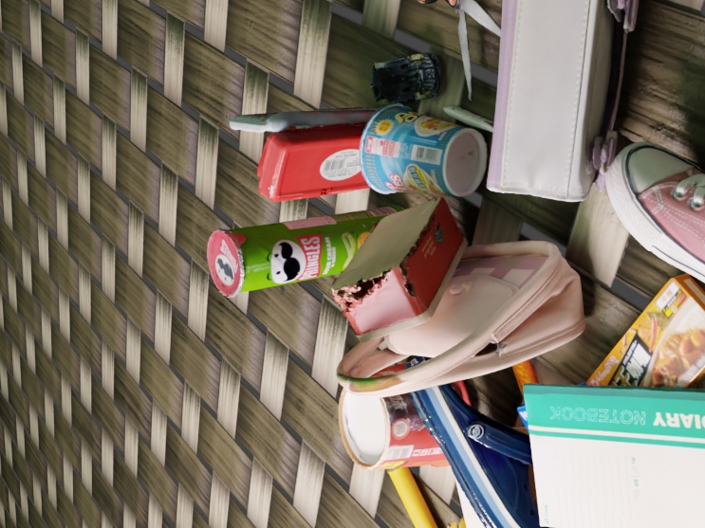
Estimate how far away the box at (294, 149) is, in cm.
95.2
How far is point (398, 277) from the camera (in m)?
0.82
